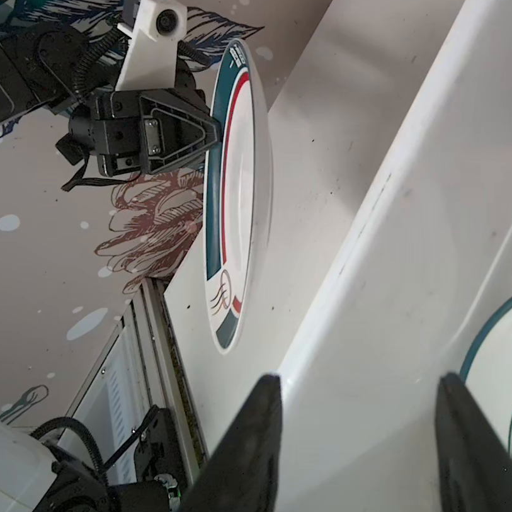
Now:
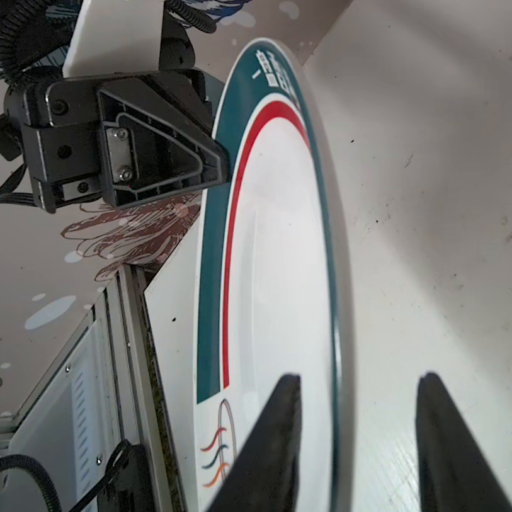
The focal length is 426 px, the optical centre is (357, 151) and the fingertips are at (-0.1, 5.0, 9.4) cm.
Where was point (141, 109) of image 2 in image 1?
[166, 104]
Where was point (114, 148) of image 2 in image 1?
[149, 132]
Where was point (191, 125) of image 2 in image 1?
[197, 110]
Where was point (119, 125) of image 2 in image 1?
[153, 117]
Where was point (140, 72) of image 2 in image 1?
[163, 87]
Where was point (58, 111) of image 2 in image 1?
[116, 109]
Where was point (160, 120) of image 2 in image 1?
[178, 109]
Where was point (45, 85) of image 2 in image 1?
[109, 93]
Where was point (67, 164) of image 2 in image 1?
[120, 144]
